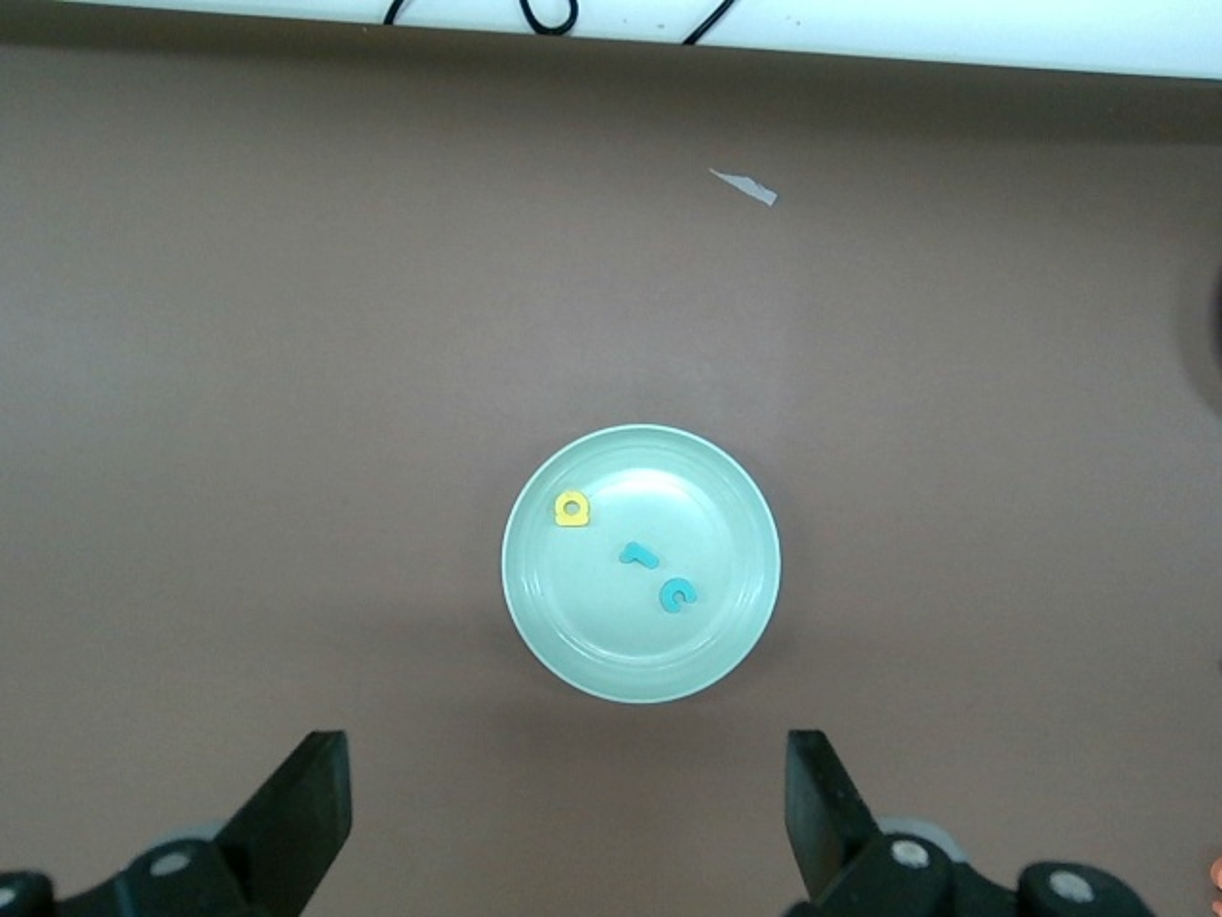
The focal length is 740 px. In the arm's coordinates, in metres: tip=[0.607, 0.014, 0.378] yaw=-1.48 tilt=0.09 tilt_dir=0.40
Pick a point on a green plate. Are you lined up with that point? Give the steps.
Green plate: pixel (646, 600)
Where the gripper would land: (618, 548)
Offset right in the image ≈ 0.020 m
Offset up in the image ≈ -0.038 m
Image right, in the arm's axes = (cos(yaw), sin(yaw)) = (cos(-1.48), sin(-1.48)) = (0.091, -0.996)
Image up, in the arm's axes = (-sin(yaw), cos(yaw)) = (0.996, 0.091)
Move = offset right × image right + offset up × image up = 0.020 × (0.091, -0.996) + (-0.038) × (0.996, 0.091) = (-0.036, -0.023) m
Goal = tip + move = (0.607, 0.014) + (-0.036, -0.023) = (0.571, -0.009) m
Distance to move = √((-0.036)² + (-0.023)²) = 0.043 m
Lined up (within 0.02 m)? 0.043 ≥ 0.02, so no
